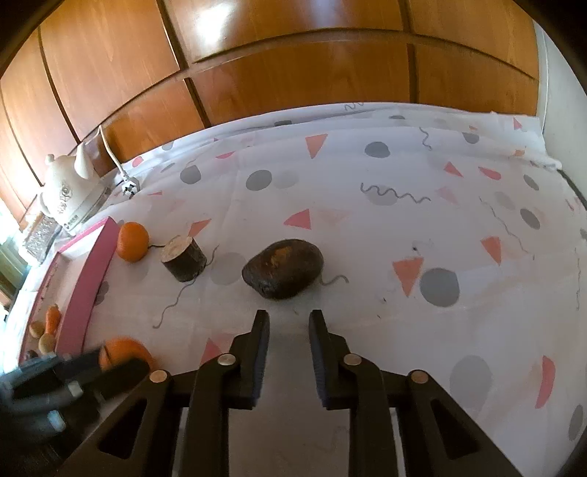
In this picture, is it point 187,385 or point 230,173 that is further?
point 230,173

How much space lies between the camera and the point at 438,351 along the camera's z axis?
9.8 centimetres

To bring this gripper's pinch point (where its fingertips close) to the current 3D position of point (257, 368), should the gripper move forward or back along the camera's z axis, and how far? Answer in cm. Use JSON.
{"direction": "back", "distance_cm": 5.0}

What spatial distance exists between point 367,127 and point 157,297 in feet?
1.075

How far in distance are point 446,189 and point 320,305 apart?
171 millimetres

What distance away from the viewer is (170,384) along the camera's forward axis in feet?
0.205

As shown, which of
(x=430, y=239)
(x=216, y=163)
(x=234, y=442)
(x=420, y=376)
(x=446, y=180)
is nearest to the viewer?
(x=420, y=376)

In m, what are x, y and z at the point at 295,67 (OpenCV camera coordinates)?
(0.012, -0.310, 0.274)

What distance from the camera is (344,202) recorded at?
7.50 inches

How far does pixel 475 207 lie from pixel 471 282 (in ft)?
0.291

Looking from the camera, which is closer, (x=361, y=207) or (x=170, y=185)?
(x=361, y=207)

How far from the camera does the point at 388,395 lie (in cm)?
6.1

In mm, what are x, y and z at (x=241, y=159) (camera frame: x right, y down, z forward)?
(-54, -114, 246)

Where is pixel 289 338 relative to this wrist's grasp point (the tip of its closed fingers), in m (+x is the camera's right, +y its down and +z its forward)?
(0.000, 0.011, -0.004)

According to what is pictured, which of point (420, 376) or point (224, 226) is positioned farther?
point (224, 226)

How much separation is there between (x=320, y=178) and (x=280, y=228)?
7.4 cm

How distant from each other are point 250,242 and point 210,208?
3.09 inches

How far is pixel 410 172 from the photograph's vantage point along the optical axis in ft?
0.649

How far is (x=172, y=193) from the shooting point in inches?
10.28

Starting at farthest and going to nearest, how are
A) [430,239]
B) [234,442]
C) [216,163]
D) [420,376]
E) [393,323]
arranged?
[216,163] → [430,239] → [393,323] → [234,442] → [420,376]

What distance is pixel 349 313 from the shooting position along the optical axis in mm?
127

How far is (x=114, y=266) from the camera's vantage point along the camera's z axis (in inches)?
7.85

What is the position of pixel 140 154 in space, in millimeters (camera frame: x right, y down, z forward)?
(-335, -232, 396)

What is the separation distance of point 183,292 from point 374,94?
40.7 centimetres

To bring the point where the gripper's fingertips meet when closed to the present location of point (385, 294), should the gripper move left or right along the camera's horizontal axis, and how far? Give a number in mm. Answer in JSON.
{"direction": "right", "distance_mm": 59}

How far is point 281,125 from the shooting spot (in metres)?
0.341

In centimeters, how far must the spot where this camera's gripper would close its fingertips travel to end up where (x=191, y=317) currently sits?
7.2
